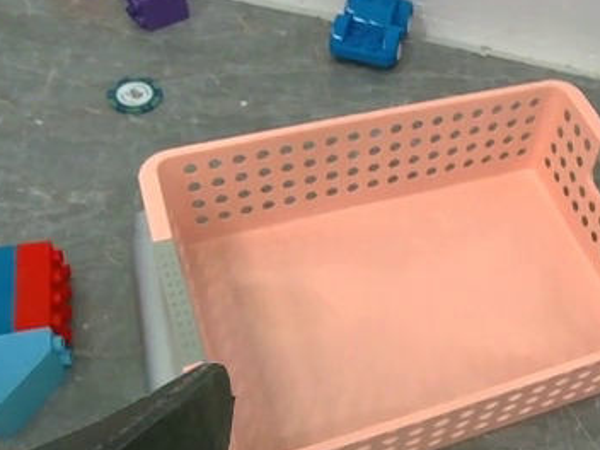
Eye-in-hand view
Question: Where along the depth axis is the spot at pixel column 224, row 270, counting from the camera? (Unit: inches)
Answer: The spot at pixel column 224, row 270 lies at roughly 20.1 in from the camera.

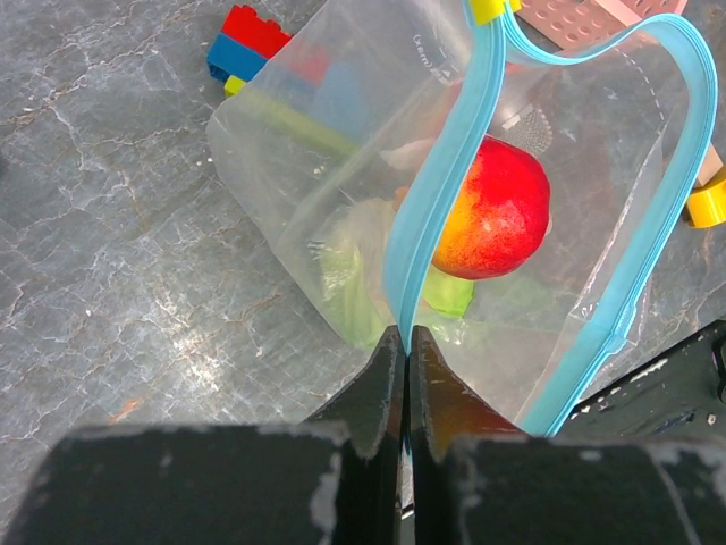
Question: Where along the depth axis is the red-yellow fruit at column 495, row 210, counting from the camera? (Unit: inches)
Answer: The red-yellow fruit at column 495, row 210 lies at roughly 8.6 in from the camera.

